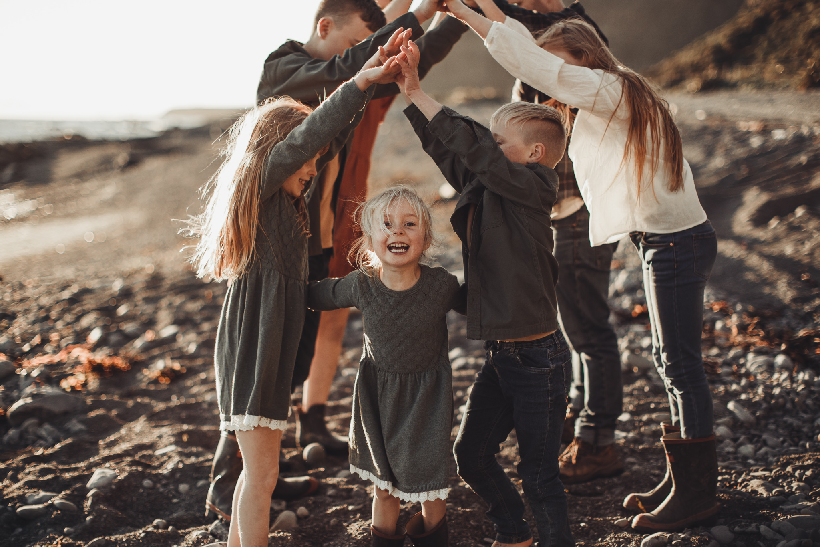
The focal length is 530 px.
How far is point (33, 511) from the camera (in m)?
2.60
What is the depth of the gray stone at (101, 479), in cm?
287.1
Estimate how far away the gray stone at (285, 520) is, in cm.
257.4
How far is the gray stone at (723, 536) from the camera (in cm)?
227.1
